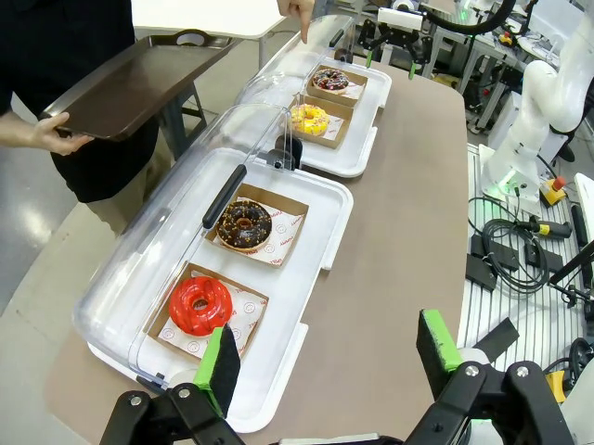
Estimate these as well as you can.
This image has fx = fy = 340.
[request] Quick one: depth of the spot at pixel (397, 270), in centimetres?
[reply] 56.2 centimetres
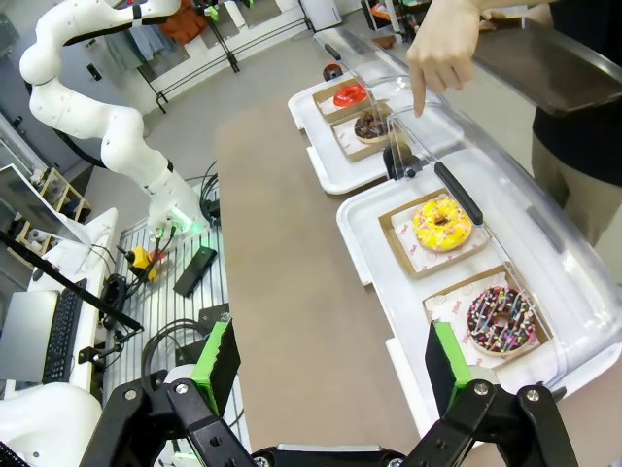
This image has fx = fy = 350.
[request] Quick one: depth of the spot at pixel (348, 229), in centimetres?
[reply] 59.8 centimetres
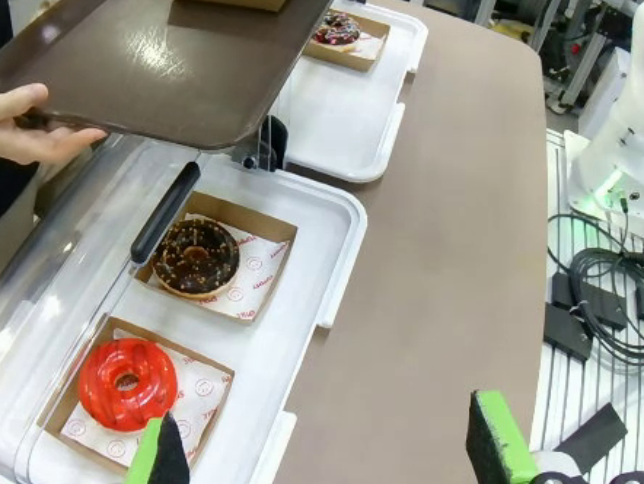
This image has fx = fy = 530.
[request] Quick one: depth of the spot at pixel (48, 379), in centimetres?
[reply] 35.9 centimetres
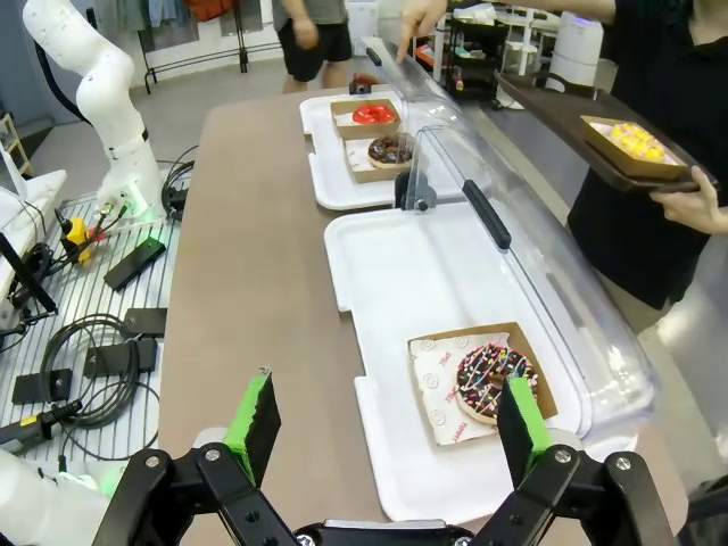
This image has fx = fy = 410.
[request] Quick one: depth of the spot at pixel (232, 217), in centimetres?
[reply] 68.2 centimetres
